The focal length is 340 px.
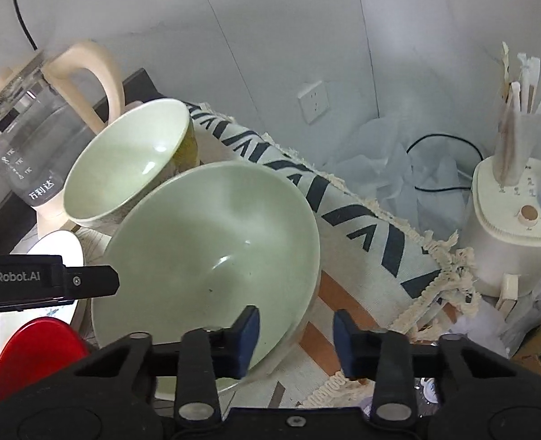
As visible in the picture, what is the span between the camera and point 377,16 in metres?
0.664

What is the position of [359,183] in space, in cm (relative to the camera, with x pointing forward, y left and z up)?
(76.5, -20.5, 8.5)

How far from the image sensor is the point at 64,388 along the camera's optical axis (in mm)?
56

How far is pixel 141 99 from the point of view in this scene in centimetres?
49.5

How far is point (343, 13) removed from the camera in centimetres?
66.0

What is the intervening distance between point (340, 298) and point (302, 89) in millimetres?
614

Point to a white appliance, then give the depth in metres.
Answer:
(516, 243), 0.417 metres

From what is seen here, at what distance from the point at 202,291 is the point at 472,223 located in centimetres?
47.2

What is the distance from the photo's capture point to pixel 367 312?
20.1 cm

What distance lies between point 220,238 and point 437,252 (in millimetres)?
153

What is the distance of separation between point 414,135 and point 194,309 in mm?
788

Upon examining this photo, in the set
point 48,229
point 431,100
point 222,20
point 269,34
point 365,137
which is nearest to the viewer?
point 48,229

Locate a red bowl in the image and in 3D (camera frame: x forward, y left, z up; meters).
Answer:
(38,356), at (0.198, 0.181, -0.101)

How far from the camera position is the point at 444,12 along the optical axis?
525mm

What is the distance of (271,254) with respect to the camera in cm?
21.6

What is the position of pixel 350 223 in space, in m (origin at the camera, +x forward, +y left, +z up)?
(0.237, -0.057, -0.002)

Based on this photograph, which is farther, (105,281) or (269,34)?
(269,34)

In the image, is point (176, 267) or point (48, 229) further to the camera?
point (48, 229)

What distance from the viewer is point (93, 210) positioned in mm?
288

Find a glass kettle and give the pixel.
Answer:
(25, 149)
